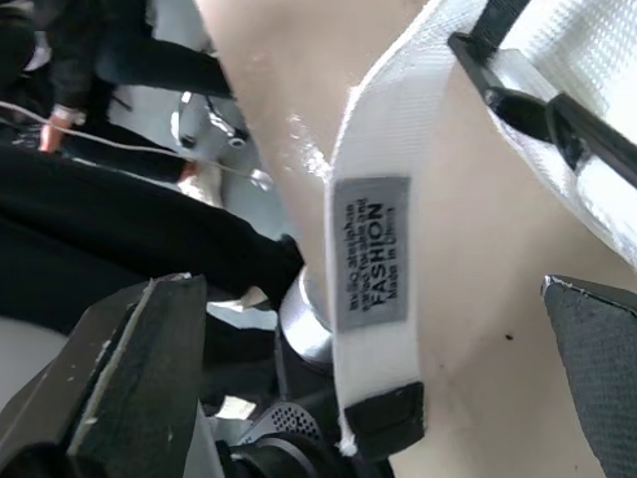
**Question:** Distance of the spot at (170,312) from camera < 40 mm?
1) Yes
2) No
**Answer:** 2

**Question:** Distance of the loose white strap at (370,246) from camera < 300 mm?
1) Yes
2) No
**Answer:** 1

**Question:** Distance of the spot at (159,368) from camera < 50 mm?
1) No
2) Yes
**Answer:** 1

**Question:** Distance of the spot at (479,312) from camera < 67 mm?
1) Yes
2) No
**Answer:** 2

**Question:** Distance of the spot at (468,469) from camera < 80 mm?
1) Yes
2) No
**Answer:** 2

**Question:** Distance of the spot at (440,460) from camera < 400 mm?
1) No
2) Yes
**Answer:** 2

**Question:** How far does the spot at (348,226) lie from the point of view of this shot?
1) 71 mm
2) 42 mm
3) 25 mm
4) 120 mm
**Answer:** 4

